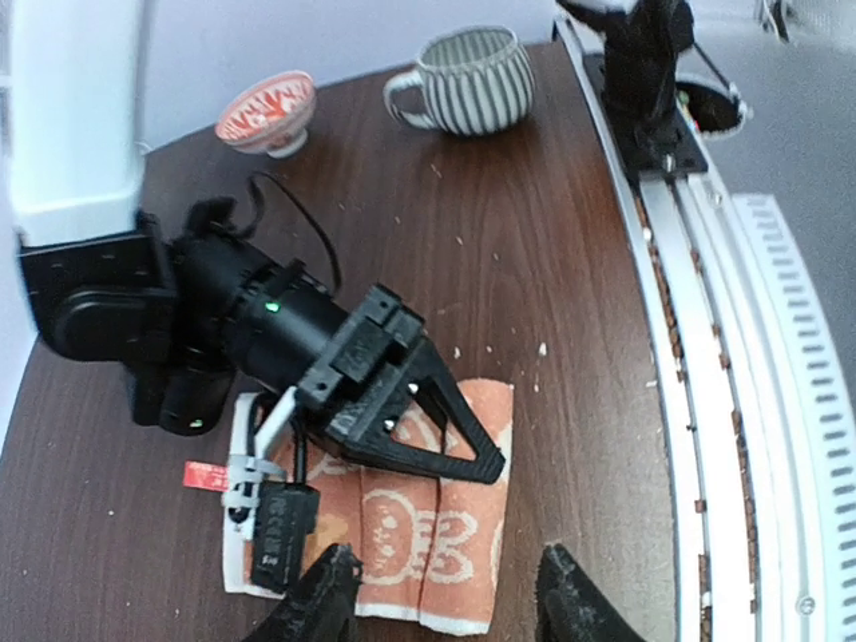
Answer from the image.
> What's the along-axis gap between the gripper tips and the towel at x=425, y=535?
The approach-axis offset between the TCP and the towel is 9.6 cm.
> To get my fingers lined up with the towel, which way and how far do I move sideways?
In the left-right direction, the towel is displaced from the claw by 0.9 cm left.
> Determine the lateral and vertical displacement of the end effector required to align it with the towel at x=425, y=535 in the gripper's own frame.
To center the towel at x=425, y=535 on the tool axis, the gripper moves 0.9 cm left and 10.2 cm down.
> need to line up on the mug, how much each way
Centering the claw on the mug means moving it 2.3 cm right and 14.2 cm up.
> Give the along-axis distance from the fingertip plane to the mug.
Looking down the gripper's axis, the fingertips are behind the mug by 30.6 cm.
